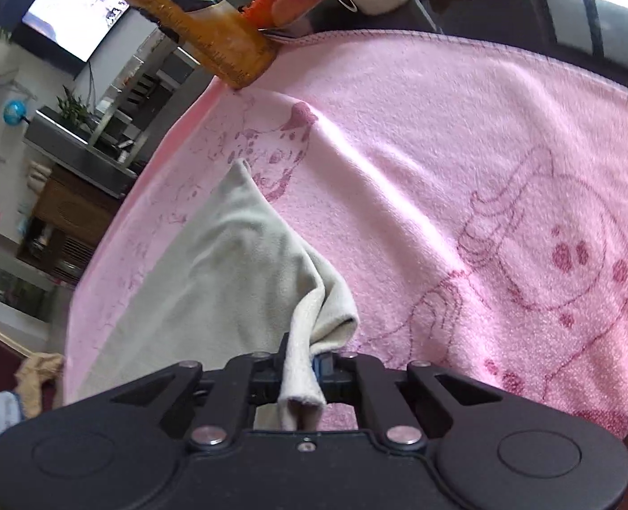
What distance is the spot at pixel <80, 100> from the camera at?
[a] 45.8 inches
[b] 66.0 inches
b
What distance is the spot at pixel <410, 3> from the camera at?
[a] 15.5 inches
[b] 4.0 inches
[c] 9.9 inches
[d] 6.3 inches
c
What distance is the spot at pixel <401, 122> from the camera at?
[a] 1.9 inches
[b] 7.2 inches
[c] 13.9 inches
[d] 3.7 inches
b
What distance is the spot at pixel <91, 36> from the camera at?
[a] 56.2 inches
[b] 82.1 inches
a
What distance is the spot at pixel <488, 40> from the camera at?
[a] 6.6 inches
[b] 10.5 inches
a
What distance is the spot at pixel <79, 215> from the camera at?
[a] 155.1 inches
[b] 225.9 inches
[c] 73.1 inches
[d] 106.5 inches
c
